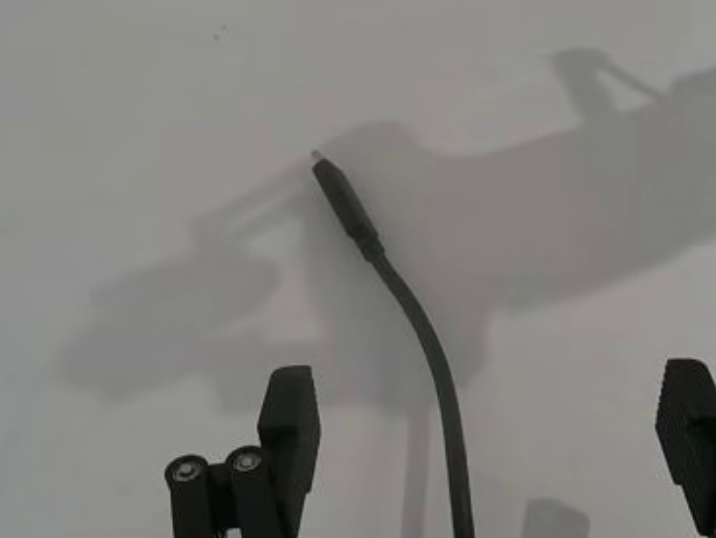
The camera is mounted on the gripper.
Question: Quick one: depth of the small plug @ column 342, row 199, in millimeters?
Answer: Roughly 245mm.

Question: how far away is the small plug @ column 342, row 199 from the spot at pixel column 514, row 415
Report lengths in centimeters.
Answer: ~8.7cm

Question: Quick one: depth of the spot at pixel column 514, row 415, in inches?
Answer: Approximately 8.0in.

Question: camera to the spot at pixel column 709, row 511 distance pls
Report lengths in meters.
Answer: Approximately 0.136m.

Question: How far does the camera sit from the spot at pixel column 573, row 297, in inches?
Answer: The spot at pixel column 573, row 297 sits about 8.6in away.

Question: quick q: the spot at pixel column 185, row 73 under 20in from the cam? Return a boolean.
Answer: true

